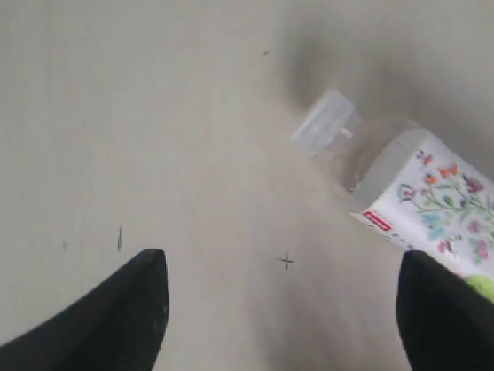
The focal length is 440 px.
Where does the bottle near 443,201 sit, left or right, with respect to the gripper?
right
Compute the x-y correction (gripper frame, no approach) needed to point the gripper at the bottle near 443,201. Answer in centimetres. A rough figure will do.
8 centimetres to the right / 3 centimetres down
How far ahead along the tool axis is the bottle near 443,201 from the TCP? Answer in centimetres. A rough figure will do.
~11 centimetres
